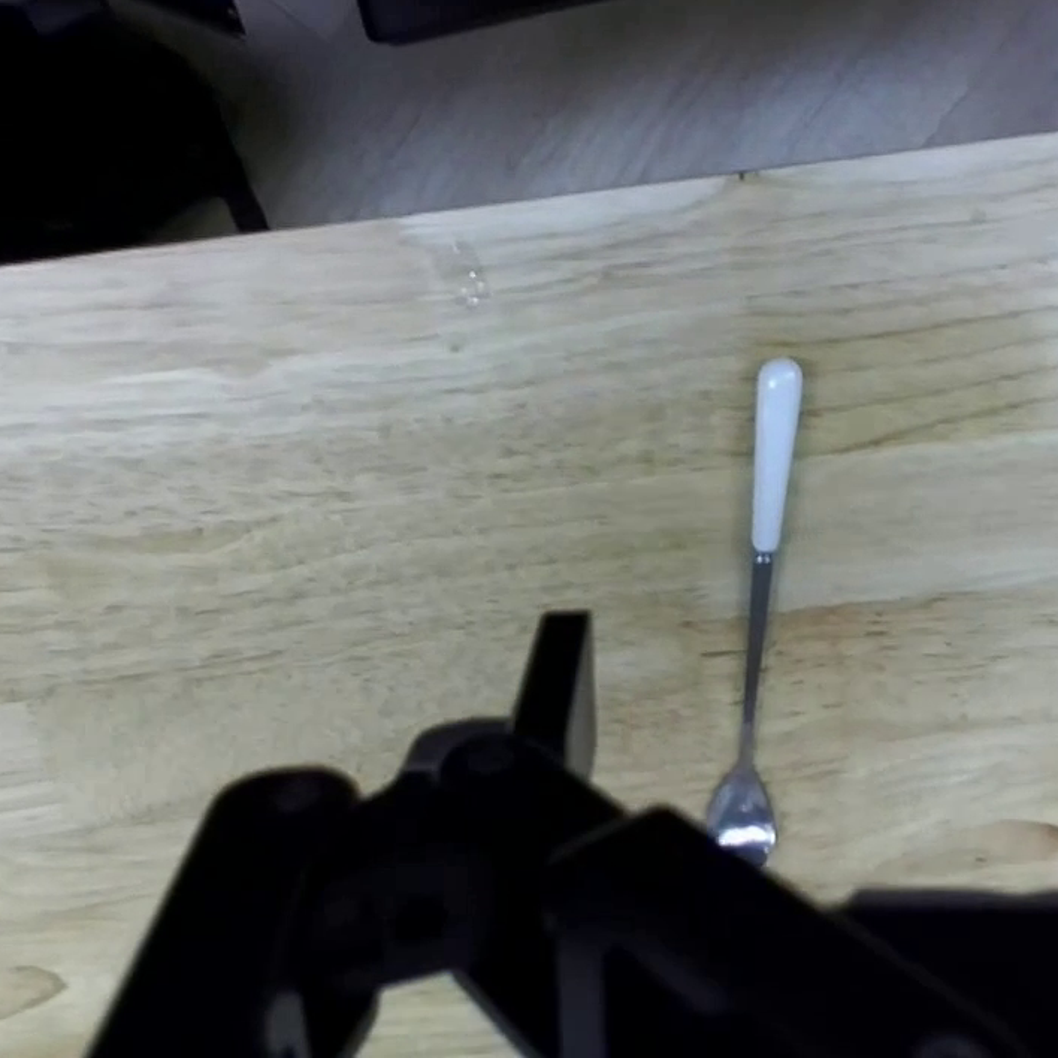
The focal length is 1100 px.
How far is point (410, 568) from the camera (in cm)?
35.6
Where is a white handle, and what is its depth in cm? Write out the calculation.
Position in the image: (779, 383)
Edge pixels: (769, 552), (781, 358)
Apparent size = sqrt((781 - 769)**2 + (552 - 358)**2) = 194 px
Real size ~ 6.2 cm
Distance from the camera = focal length * real size / apparent size = 1100 * 6.2 / 194 = 35.2 cm
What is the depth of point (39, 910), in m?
0.391
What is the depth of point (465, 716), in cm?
37.1
